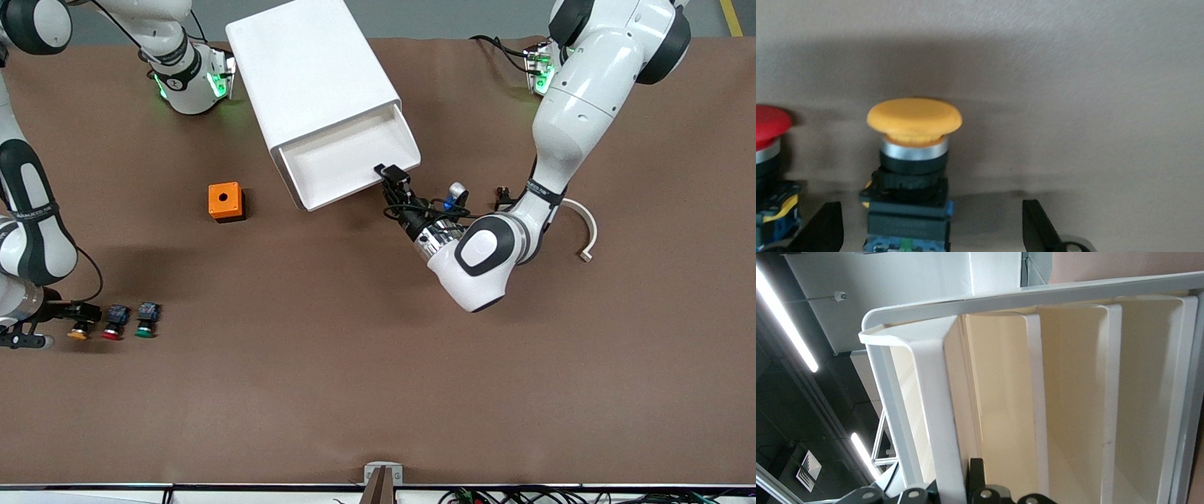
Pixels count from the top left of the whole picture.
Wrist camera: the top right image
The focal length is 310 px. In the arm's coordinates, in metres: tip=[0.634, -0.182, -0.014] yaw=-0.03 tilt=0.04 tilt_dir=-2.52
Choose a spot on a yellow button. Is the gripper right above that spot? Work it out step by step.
Yellow button: pixel (912, 165)
Where the gripper would land: (932, 206)
Error right in the picture ≈ -0.005 m
Error up in the picture ≈ 0.036 m
Picture right, in the arm's axes = (cos(yaw), sin(yaw)) = (cos(-0.03), sin(-0.03)) = (1.000, -0.030)
Picture up, in the arm's axes = (-sin(yaw), cos(yaw)) = (0.030, 1.000)
Move = error right · picture right + error up · picture up = -0.005 · (1.000, -0.030) + 0.036 · (0.030, 1.000) = (-0.004, 0.036) m
Target = tip + move = (0.634, -0.182) + (-0.004, 0.036) = (0.630, -0.146) m
Distance to move = √((-0.004)² + 0.036²) = 0.036 m
Lined up (within 0.02 m)? 0.036 ≥ 0.02, so no
